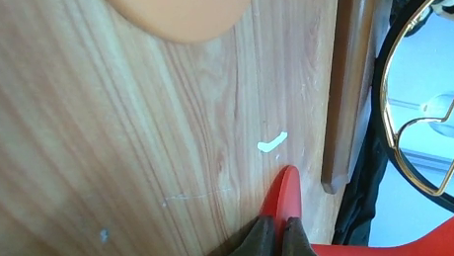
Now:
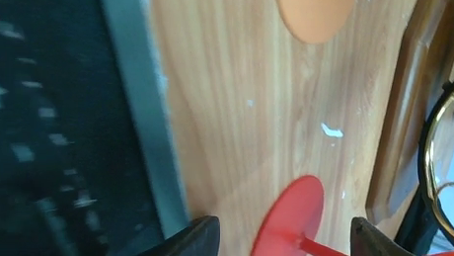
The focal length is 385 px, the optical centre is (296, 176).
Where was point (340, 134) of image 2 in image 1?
[283, 137]
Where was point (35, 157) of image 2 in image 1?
out of view
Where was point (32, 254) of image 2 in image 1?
out of view
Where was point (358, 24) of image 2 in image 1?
out of view
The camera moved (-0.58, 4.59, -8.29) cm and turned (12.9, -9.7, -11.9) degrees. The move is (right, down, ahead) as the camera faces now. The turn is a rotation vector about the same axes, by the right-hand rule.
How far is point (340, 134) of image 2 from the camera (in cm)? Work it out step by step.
Match in image 1: (283, 137)
Lens distortion: small
Without the rotation = (283, 137) rotated by (-12.9, 9.7, 11.9) degrees = (348, 229)
Disparity in y = 229 - 134 = 95 px
Pixels from centre = 229 - 176 = 53 px
Depth = (focal length * move down - pixels from centre * move ahead) / disparity = (385 * 4.59 - 53 * (-8.29)) / 95 = (1767.15 - (-439.37)) / 95 = 2206.52 / 95 = 23.2 cm
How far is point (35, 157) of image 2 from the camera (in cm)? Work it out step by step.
Match in image 1: out of view, so can't triangulate
Estimated depth ~ 8.6 cm
